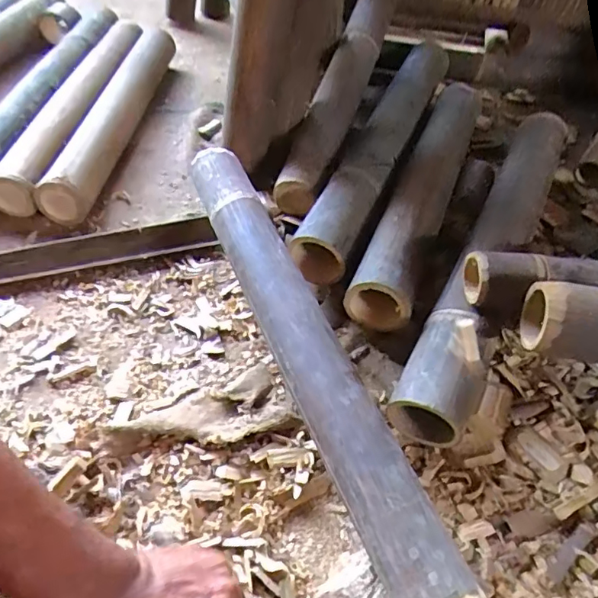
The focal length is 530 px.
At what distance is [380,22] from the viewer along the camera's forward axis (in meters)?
0.987

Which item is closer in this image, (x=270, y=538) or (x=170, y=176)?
(x=270, y=538)

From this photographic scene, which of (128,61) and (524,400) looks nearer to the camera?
(524,400)

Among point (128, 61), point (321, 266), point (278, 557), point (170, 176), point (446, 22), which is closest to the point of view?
point (278, 557)

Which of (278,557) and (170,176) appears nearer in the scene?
(278,557)

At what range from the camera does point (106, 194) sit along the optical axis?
778 mm

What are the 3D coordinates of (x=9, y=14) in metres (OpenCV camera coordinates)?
(-0.532, -0.524, 0.976)

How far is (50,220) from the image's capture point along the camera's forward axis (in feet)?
2.465

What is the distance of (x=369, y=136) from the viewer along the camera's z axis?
2.584ft

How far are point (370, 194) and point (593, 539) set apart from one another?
0.460 m

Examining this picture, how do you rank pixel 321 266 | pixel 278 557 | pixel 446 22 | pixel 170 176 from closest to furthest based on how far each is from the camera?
pixel 278 557, pixel 321 266, pixel 170 176, pixel 446 22

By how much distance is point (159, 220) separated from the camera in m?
0.749

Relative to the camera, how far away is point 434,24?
105.7 centimetres

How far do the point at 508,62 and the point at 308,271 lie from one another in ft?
2.118

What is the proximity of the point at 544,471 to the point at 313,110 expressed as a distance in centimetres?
59.7

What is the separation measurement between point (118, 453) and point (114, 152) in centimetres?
50.7

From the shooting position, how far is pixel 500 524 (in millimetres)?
512

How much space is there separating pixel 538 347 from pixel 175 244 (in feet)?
1.541

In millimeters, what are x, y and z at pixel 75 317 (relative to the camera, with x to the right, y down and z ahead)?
(-274, 23, 652)

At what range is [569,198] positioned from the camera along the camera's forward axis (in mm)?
814

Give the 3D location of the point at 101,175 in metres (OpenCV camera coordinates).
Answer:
(-0.304, -0.189, 0.815)

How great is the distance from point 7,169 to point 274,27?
16.63 inches

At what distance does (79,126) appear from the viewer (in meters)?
0.764
